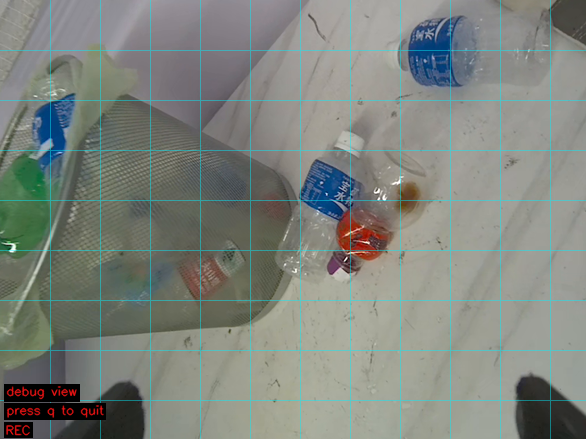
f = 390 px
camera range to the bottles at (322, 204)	426 millimetres
